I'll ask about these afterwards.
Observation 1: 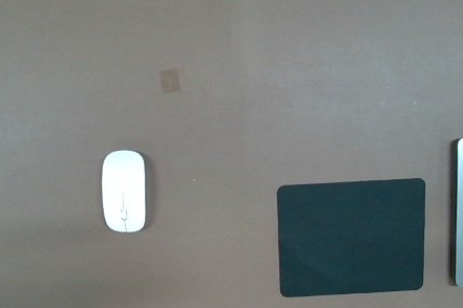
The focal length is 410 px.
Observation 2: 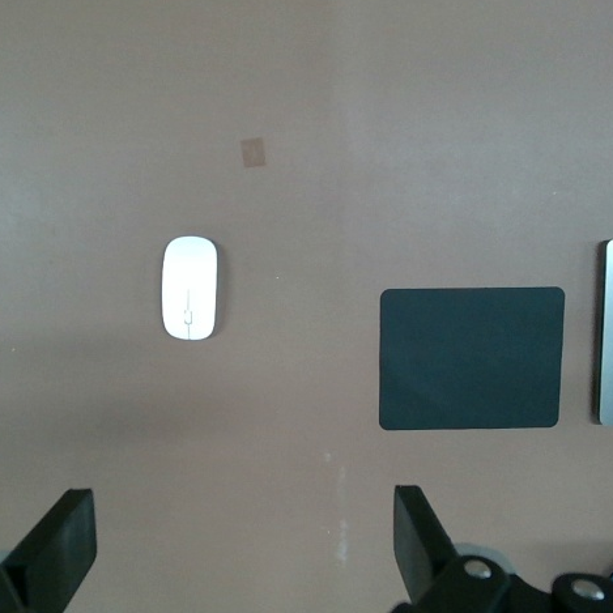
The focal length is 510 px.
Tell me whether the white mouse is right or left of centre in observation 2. left
